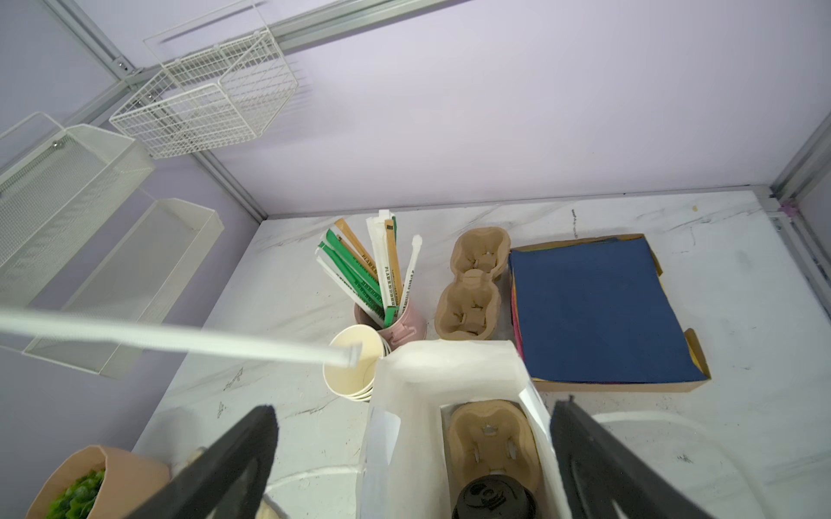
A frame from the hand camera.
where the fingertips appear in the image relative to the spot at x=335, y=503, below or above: above
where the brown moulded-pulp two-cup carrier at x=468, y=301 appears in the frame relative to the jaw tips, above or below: above
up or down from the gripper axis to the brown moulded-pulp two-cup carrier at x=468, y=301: down
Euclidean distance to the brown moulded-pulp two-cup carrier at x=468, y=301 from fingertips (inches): 16.8
